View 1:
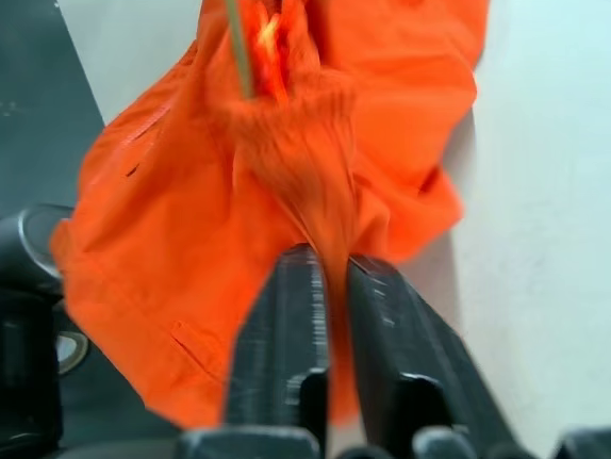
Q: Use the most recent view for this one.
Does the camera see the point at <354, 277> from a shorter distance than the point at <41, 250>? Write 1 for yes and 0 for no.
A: 1
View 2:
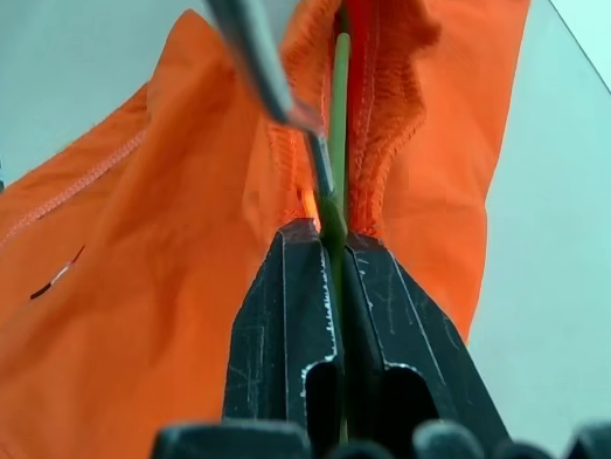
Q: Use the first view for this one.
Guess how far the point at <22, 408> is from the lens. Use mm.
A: 392 millimeters.
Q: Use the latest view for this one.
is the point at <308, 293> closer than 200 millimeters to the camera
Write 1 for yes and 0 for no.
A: 1
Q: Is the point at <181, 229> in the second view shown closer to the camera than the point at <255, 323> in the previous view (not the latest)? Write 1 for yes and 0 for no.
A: 0
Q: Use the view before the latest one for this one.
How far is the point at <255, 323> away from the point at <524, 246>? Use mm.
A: 221 millimeters.
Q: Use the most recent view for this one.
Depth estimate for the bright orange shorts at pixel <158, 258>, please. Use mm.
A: 208 millimeters.
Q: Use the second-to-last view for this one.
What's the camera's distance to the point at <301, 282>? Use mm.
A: 74 millimeters.
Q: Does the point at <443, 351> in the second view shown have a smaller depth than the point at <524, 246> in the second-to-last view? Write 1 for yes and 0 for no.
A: 1
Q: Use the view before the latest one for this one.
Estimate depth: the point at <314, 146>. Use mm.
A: 88 millimeters.
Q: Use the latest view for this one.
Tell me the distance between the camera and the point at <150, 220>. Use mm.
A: 209 millimeters.
